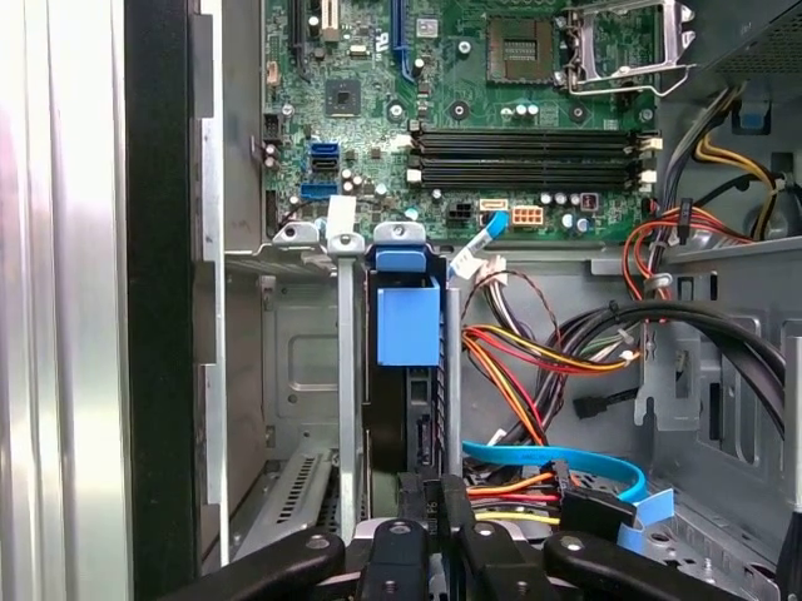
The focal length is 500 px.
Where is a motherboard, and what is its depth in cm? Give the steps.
Pixel: (427, 109)
Opposite edges: (265, 121), (653, 121)
Apparent size = 653 - 265 = 388 px
Real size: about 24.3 cm
Distance from the camera = focal length * real size / apparent size = 500 * 24.3 / 388 = 31.3 cm
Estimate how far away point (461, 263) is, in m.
0.259
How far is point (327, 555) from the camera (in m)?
0.097
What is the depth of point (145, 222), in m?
0.146
